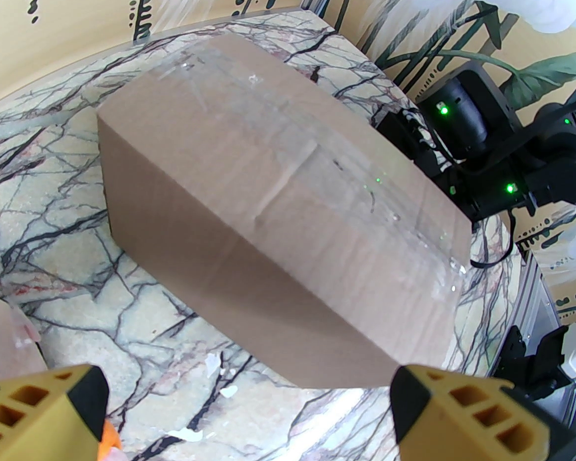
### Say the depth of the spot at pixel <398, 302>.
15.9 centimeters

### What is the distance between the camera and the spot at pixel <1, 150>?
25.5 centimeters

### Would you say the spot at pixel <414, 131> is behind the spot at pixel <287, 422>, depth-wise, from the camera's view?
yes

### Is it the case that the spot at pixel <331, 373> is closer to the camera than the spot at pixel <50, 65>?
yes

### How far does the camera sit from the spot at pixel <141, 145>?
14.2 centimeters

